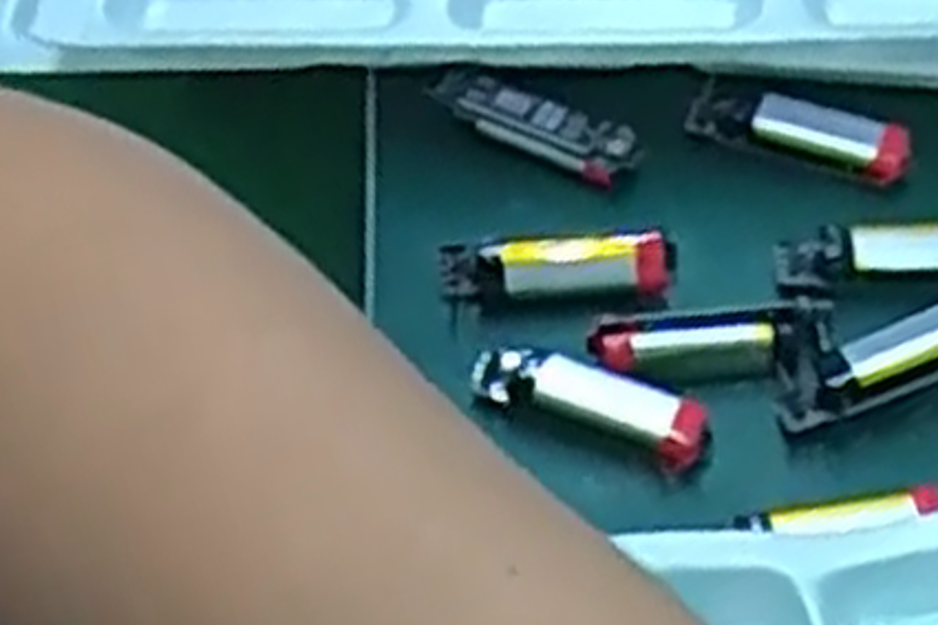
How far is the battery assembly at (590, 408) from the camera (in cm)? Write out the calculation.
Edges: (473, 362), (709, 446)
Real size ≈ 7.0 cm
Size in pixels = √((709 - 473)² + (446 - 362)²) = 251 px
Focal length ≈ 1750 px
Depth = focal length × real size / size in pixels = 1750 × 7.0 / 251 = 48.8 cm
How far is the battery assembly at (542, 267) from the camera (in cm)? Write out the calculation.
Edges: (440, 277), (672, 262)
Real size ≈ 6.8 cm
Size in pixels = √((672 - 440)² + (277 - 262)²) = 232 px
Depth = focal length × real size / size in pixels = 1750 × 6.8 / 232 = 51.3 cm
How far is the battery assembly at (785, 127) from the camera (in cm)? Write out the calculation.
Edges: (692, 102), (911, 160)
Real size ≈ 7.0 cm
Size in pixels = √((911 - 692)² + (160 - 102)²) = 227 px
Depth = focal length × real size / size in pixels = 1750 × 7.0 / 227 = 54.0 cm
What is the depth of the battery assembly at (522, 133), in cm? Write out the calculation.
Edges: (431, 87), (636, 166)
Real size ≈ 6.8 cm
Size in pixels = √((636 - 431)² + (166 - 87)²) = 220 px
Depth = focal length × real size / size in pixels = 1750 × 6.8 / 220 = 54.1 cm
